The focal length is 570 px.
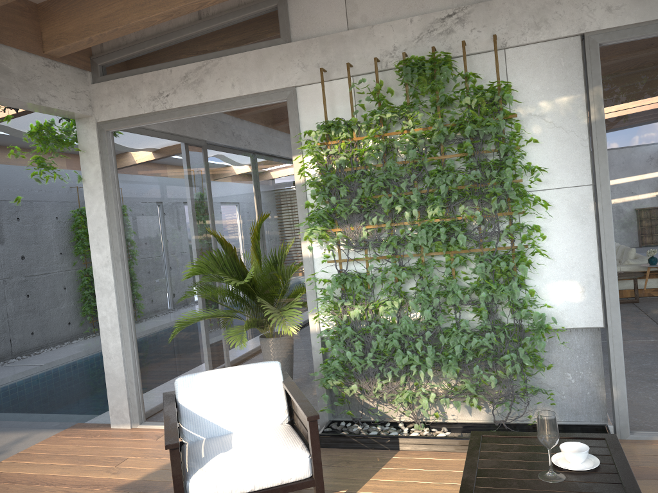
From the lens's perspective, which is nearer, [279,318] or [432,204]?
[432,204]

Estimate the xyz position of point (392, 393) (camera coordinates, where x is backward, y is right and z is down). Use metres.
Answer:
(-4.08, 0.46, 1.05)

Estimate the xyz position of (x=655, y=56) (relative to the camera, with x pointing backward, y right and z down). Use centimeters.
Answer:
(-357, 204, -119)

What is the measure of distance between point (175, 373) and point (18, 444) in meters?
1.47

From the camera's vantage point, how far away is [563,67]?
3719mm

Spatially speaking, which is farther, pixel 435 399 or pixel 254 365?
pixel 435 399

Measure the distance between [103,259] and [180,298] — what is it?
79 cm

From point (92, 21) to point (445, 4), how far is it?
8.39ft

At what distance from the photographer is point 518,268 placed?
12.0 feet

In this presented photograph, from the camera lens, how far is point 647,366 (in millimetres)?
3702

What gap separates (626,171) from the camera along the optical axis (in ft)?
12.0

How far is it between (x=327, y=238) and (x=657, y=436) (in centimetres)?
253

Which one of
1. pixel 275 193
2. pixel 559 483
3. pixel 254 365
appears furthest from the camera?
pixel 275 193

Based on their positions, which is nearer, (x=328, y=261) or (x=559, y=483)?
(x=559, y=483)

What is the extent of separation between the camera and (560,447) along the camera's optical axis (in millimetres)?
2612

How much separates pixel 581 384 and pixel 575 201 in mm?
1252

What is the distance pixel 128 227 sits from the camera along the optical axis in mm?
4874

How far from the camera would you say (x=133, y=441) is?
4.62 metres

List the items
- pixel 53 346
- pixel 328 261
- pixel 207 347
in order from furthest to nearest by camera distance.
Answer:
pixel 53 346 > pixel 207 347 > pixel 328 261

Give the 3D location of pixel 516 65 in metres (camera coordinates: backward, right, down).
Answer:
(-3.80, 1.25, -1.21)

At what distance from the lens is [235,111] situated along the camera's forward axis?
4.49 m

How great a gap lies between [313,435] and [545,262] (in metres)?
1.95

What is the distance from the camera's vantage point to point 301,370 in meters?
4.47
